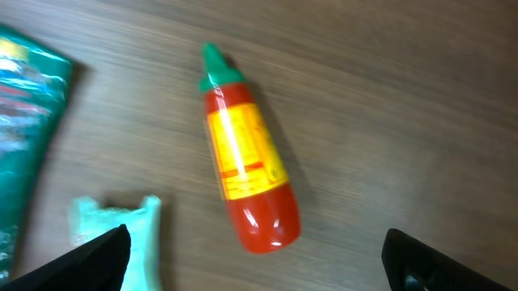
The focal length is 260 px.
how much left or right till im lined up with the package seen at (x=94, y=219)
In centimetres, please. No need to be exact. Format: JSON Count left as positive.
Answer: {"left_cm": 15}
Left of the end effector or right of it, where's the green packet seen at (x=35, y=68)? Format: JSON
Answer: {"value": "left"}
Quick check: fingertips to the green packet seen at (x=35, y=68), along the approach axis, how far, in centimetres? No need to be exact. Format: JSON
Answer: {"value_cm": 17}
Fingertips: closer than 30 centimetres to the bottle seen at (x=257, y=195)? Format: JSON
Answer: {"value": true}
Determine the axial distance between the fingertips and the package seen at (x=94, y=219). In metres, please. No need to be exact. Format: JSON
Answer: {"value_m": 0.12}
